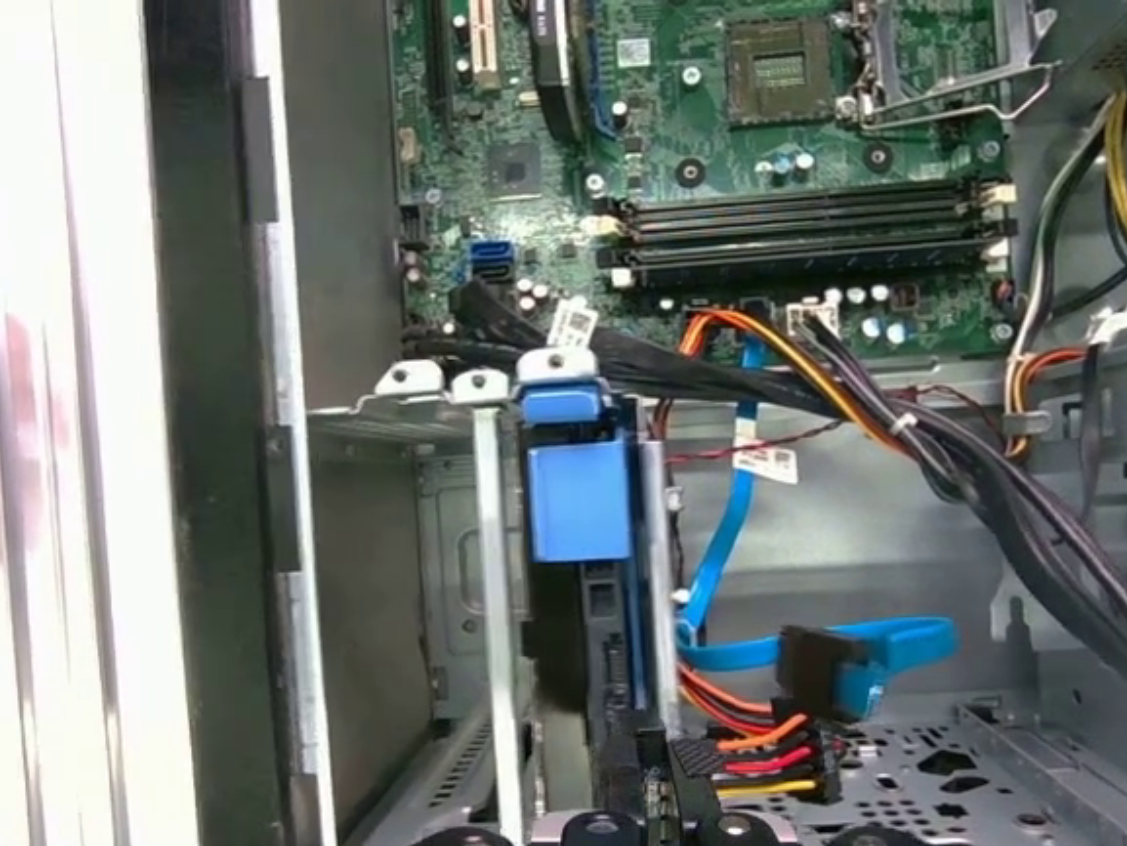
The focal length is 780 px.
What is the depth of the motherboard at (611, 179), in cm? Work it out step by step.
True span: about 23.9 cm
Opposite edges: (399, 179), (1004, 179)
Apparent span = 1004 - 399 = 605 px
Distance from the camera = focal length * true span / apparent span = 780 * 23.9 / 605 = 30.8 cm
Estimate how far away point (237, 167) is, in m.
0.16
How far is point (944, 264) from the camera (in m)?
0.31
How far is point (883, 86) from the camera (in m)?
0.30
